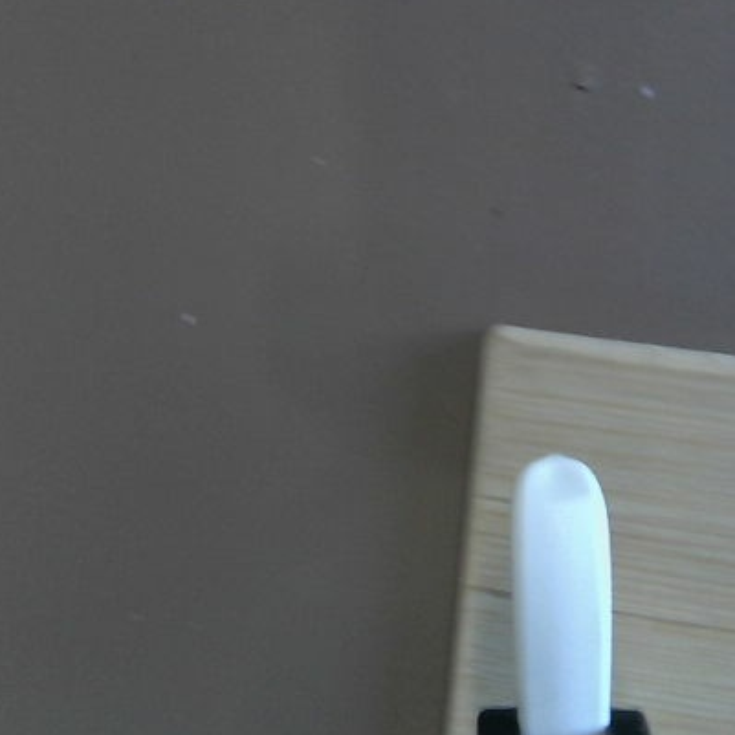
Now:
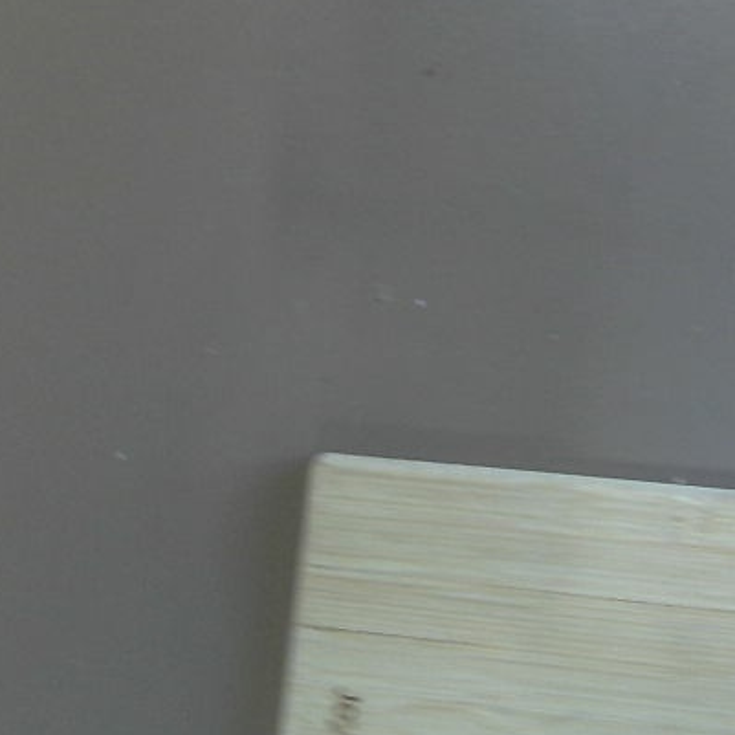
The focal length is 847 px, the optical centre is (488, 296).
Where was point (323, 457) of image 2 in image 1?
[504, 330]
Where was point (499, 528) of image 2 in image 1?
out of view
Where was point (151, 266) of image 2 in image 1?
[241, 36]
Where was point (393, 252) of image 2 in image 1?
[621, 13]
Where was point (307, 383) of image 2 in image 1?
[477, 221]
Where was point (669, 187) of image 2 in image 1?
out of view
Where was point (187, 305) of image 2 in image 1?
[296, 96]
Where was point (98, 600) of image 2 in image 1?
[161, 530]
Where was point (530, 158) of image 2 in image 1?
out of view
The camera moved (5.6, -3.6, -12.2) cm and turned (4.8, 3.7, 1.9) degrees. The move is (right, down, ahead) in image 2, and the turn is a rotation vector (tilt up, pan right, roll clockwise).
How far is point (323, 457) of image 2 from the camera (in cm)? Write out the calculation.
Same point in image 1: (504, 330)
Lens distortion: small
Corrected for the turn = (504, 330) rotated by (-4.8, -3.7, -1.9) degrees = (451, 402)
Shift in x = 451 − 323 = 128 px
Pixels from centre = 451 − 488 = -37 px
Depth = (focal length × move right − pixels from centre × move ahead) ÷ shift = (847 × 5.6 − (-37) × (-12.2)) ÷ 128 = (4743.2 − 451.4) ÷ 128 = 4291.8 ÷ 128 = 33.5 cm
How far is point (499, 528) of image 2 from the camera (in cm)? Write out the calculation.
Same point in image 1: out of view, so can't triangulate
Estimated depth ≈ 31.9 cm
